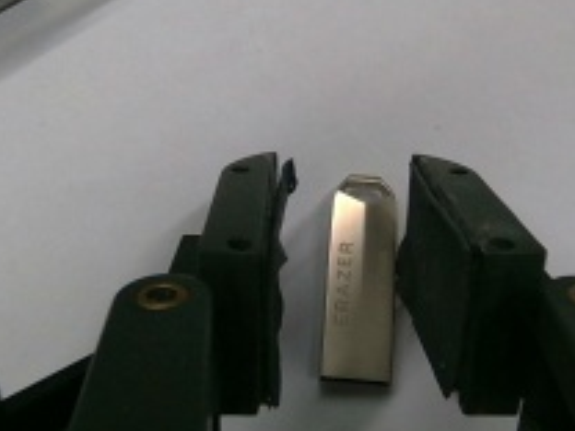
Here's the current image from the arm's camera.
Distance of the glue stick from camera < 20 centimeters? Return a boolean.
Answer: no glue stick visible
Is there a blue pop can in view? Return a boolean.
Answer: false
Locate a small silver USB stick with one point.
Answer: (357, 283)
